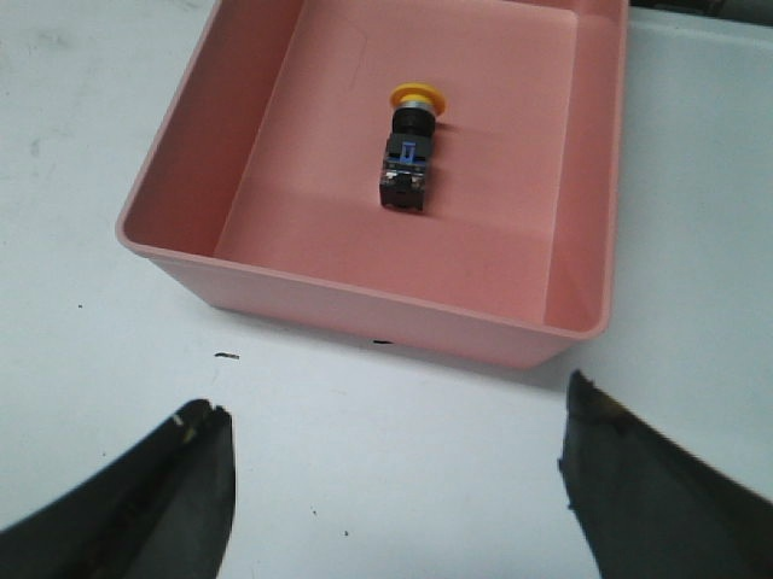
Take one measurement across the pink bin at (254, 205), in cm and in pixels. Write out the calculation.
Actual span ≈ 23.7 cm
Opposite edges: (147, 160), (616, 186)
Apparent span = √((616 - 147)² + (186 - 160)²) = 470 px
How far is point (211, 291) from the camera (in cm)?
33.7
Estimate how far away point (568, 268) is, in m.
0.341
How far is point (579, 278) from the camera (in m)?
0.317
